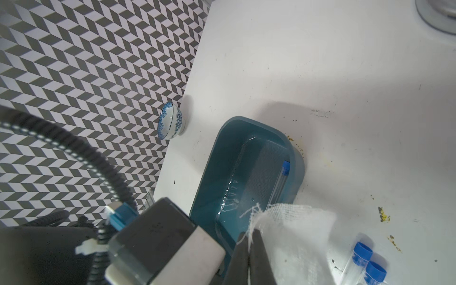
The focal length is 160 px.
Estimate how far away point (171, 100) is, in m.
0.600
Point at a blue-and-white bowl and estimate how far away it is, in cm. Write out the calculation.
Location: (174, 119)
Endpoints: (171, 102), (171, 138)
Span in pixels = 138 − 102 = 36 px
Real span ≈ 11.2 cm
Depth = focal length × real span ÷ span in pixels = 160 × 11.2 ÷ 36 = 49.8 cm
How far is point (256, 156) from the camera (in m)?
0.304
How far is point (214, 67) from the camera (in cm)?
46.5
